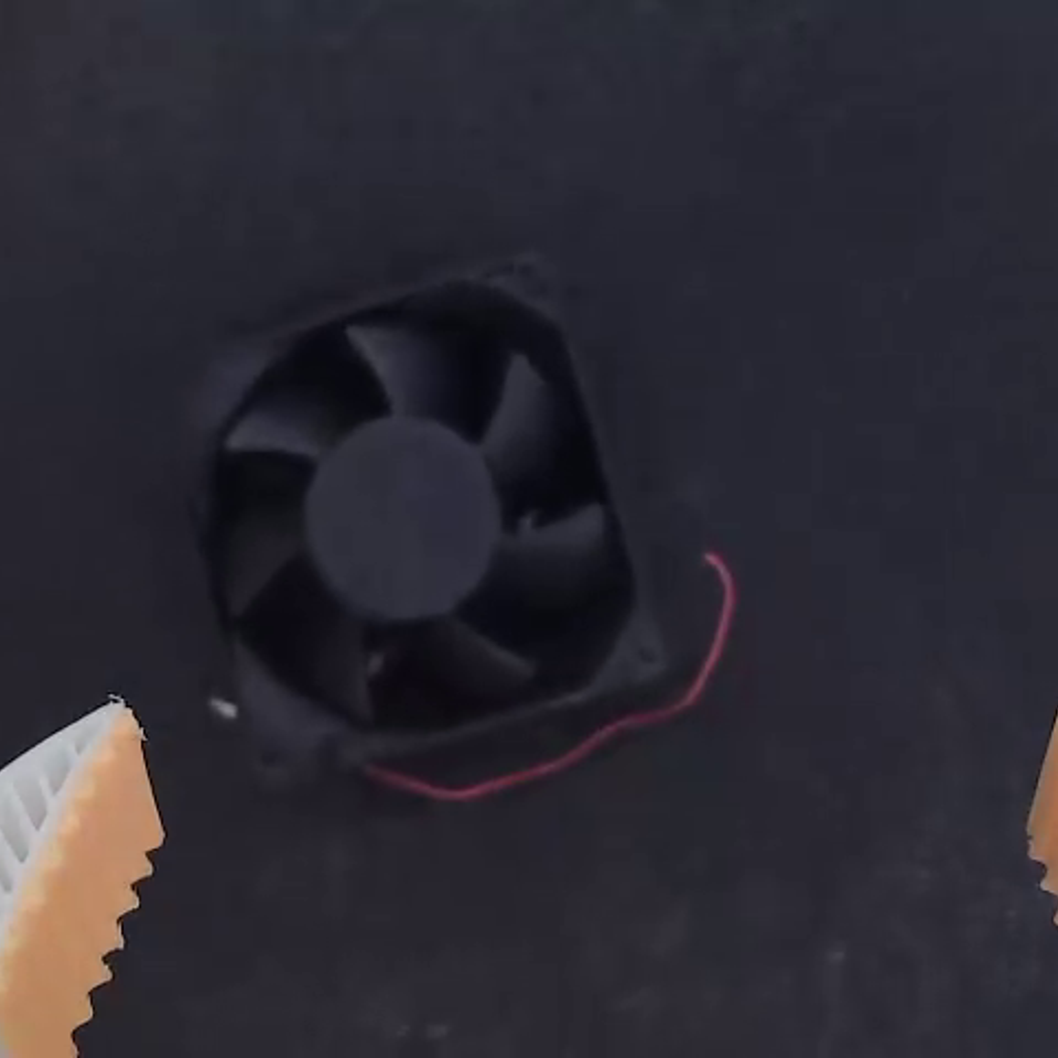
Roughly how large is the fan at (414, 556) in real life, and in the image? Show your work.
Real size: about 9.7 cm
Edges: (348, 313), (463, 732)
Size in pixels = sqrt((463 - 348)^2 + (732 - 313)^2) = 434 px
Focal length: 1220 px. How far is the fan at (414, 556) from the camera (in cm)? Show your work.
Depth = focal length * real size / size in pixels = 1220 * 9.7 / 434 = 27.3 cm
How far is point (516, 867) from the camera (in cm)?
28.7
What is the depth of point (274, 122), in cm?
28.9
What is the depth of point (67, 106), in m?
0.291
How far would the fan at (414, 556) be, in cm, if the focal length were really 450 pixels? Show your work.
Depth = focal length * real size / size in pixels = 450 * 9.7 / 434 = 10.1 cm
